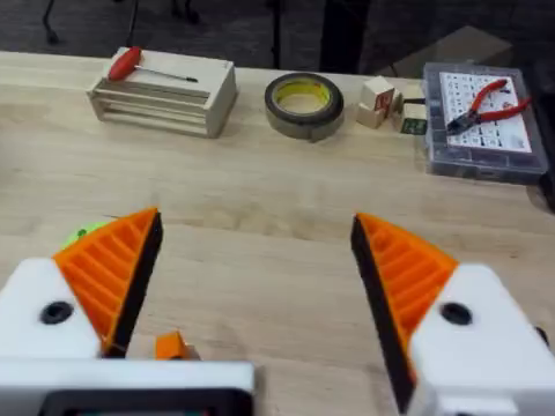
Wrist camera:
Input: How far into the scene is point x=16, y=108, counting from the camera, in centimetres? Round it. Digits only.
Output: 62
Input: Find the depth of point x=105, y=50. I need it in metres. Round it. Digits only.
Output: 2.23
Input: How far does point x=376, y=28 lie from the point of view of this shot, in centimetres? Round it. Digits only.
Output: 229
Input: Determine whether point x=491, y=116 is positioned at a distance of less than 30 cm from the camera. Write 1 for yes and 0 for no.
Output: 0
